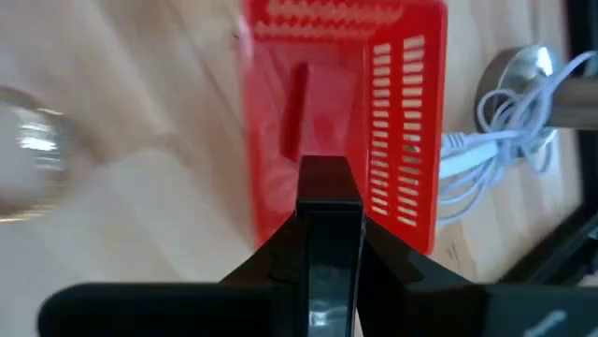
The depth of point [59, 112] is 15.2 cm.
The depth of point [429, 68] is 17.3 cm.
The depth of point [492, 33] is 25.6 cm.
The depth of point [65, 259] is 16.5 cm.
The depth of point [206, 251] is 19.5 cm.
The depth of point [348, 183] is 10.1 cm.
